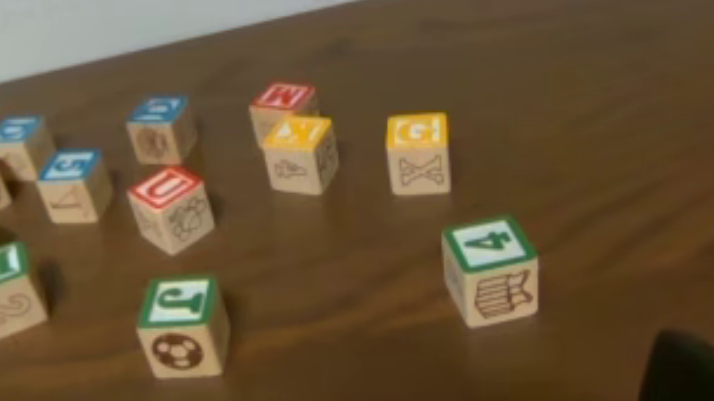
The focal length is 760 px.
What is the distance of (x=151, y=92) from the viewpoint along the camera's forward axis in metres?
0.539

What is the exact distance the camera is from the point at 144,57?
591 millimetres

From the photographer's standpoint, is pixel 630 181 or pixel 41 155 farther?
pixel 41 155

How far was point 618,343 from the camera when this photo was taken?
0.318m

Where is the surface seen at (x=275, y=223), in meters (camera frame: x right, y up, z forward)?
(-0.044, -0.012, 0.400)

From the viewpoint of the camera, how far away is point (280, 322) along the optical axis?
0.343m

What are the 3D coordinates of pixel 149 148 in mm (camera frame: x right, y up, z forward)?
(-126, 31, 450)

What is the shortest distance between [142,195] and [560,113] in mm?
240

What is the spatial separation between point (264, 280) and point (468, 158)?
5.34 inches

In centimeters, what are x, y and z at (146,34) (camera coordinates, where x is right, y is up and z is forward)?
(-17.1, 13.6, 59.6)

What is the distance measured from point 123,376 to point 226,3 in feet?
1.182

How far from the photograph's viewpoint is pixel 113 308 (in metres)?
0.361

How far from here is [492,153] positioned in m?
0.428

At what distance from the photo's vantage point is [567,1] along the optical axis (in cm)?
56.9

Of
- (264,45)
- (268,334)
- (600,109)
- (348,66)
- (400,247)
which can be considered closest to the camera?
(268,334)

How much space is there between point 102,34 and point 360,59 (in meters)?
0.215

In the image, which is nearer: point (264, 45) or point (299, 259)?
point (299, 259)

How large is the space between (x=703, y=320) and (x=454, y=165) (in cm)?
14.4

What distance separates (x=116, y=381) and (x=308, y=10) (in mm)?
381

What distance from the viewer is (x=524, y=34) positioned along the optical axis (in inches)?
21.14

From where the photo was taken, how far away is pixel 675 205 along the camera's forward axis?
379mm

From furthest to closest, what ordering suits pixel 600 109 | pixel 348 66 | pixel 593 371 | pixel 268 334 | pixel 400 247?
pixel 348 66
pixel 600 109
pixel 400 247
pixel 268 334
pixel 593 371

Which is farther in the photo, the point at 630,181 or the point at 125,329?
the point at 630,181
